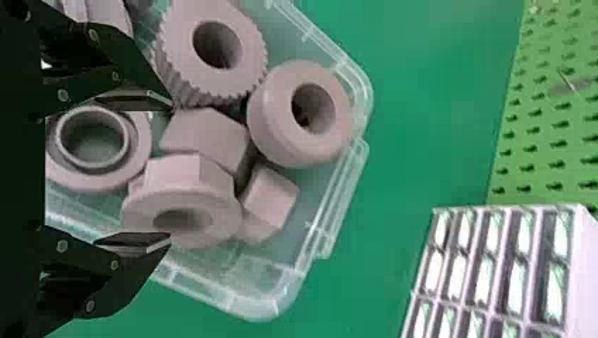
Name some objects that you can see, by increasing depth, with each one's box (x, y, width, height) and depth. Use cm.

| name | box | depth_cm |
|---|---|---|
| gray flanged bushing | [121, 154, 120, 95] | 23.3 |
| gray round ring | [45, 113, 107, 80] | 26.3 |
| gray round ring | [54, 106, 76, 66] | 28.5 |
| gray hexagonal nut | [159, 108, 96, 74] | 29.6 |
| clear plastic bin | [47, 0, 327, 321] | 29.7 |
| gray flanged bushing | [45, 106, 107, 87] | 30.6 |
| gray hexagonal nut | [236, 165, 63, 80] | 32.0 |
| gray flanged bushing | [247, 61, 106, 107] | 34.4 |
| gray flanged bushing | [155, 0, 113, 108] | 34.5 |
| gray plastic block | [402, 206, 196, 132] | 40.8 |
| green perforated board | [488, 0, 110, 213] | 61.8 |

